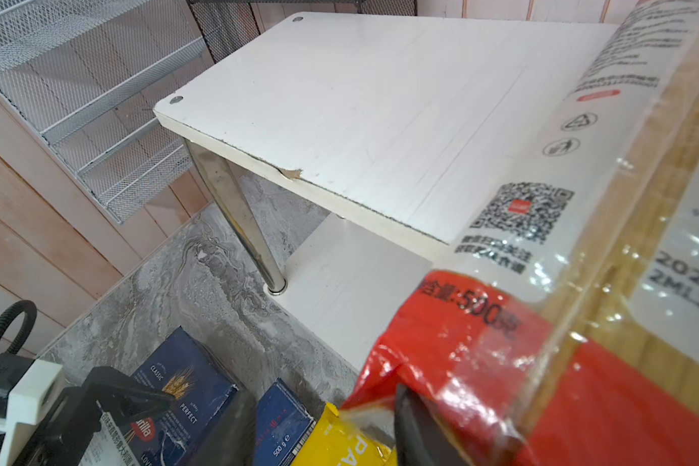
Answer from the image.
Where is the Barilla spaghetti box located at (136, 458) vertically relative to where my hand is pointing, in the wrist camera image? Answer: 30.9cm down
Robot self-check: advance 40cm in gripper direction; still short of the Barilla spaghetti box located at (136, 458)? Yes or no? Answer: no
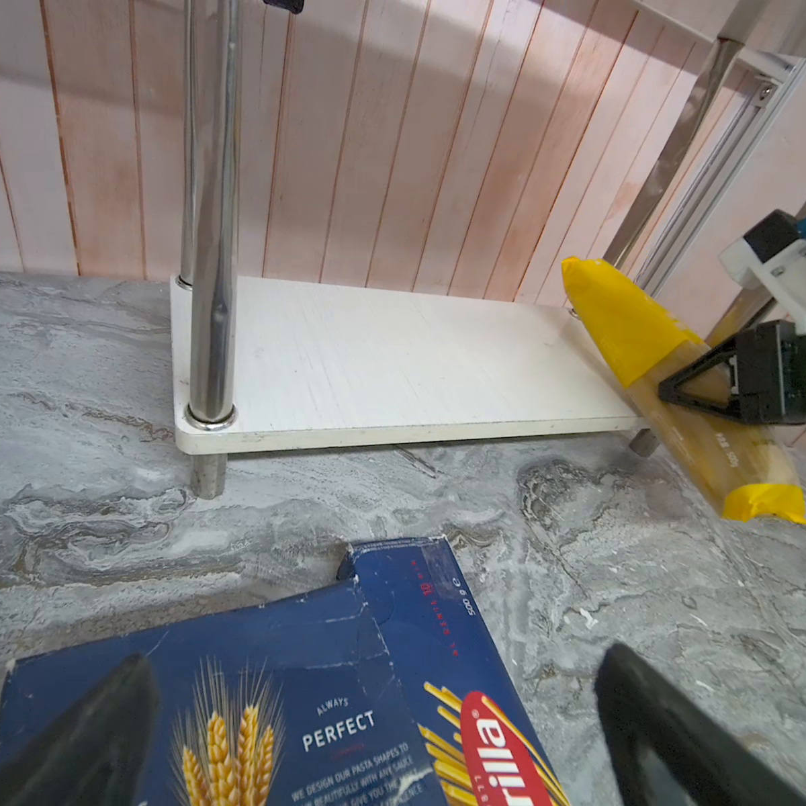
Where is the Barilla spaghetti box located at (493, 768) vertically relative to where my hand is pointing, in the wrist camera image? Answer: 12.9cm down
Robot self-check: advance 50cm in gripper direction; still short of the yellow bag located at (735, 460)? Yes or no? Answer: no
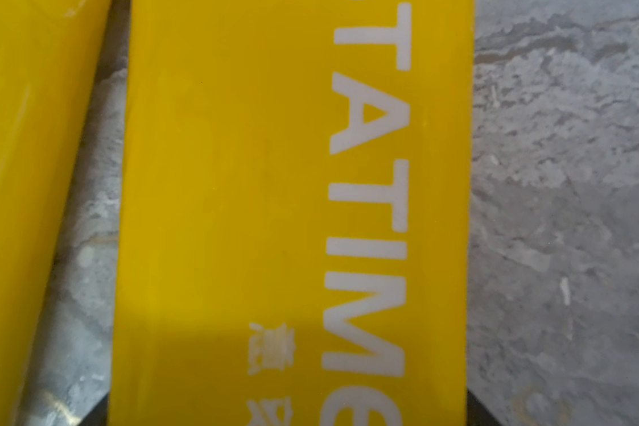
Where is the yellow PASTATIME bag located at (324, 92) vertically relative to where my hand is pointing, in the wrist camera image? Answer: 7.0cm up
